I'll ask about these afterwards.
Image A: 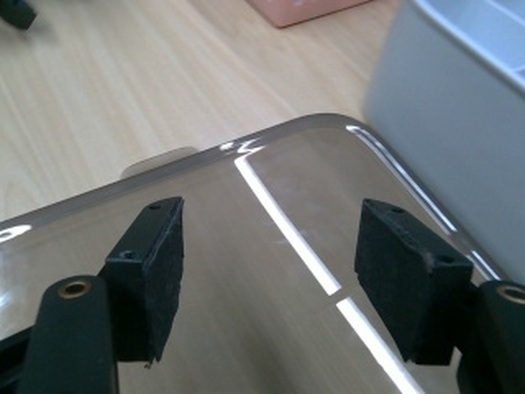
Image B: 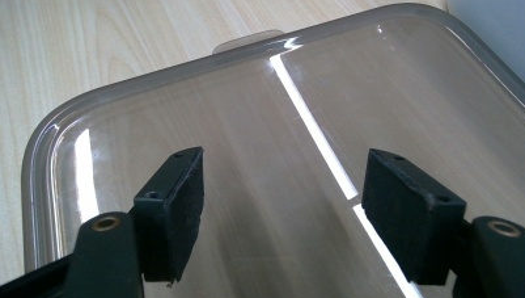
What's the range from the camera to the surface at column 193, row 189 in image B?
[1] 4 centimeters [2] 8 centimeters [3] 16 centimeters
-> 2
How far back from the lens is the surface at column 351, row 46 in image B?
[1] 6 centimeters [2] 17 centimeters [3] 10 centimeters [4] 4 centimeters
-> 2
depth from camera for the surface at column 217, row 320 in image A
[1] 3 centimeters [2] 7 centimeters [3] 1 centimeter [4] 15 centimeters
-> 4
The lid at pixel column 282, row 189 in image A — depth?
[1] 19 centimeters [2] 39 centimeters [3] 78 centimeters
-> 1
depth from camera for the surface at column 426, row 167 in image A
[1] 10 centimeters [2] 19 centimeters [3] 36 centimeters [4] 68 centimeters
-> 2
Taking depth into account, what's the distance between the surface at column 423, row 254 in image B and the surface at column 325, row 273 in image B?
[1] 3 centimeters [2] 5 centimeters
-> 2
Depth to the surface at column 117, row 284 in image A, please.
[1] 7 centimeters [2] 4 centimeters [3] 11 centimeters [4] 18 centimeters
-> 1
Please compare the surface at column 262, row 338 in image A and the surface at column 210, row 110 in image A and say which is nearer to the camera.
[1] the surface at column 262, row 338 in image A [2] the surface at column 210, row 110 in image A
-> 1
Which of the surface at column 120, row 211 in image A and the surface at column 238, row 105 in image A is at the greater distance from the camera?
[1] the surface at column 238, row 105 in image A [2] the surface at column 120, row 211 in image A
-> 1
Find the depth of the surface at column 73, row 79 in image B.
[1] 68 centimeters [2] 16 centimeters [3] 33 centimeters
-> 2
